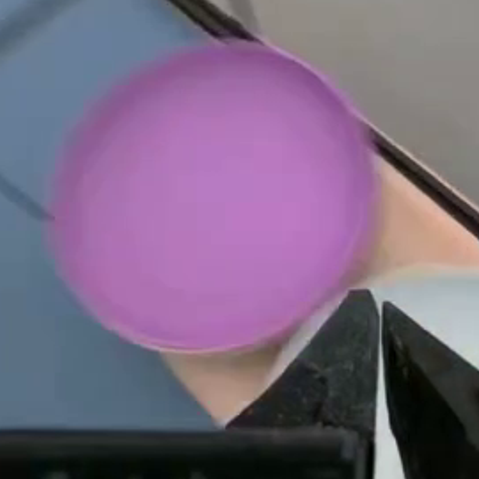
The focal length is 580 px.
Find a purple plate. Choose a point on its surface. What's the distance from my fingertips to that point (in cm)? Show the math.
Where the fingertips would meet: pixel (369, 310), depth ≈ 10.9 cm
Purple plate: pixel (213, 199), depth ≈ 36.5 cm
Ahead = object depth − fingertip depth = 36.5 − 10.9 = 25.6 cm
Right of the fingertips ≈ -7.4 cm
Down from the fingertips ≈ -2.7 cm
Total distance = √(ahead² + right² + down²) = √(25.6² + (-7.4)² + (-2.7)²) = 26.8 cm
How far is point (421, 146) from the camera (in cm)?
138.4
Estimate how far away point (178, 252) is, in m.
0.35
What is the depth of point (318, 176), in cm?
34.6
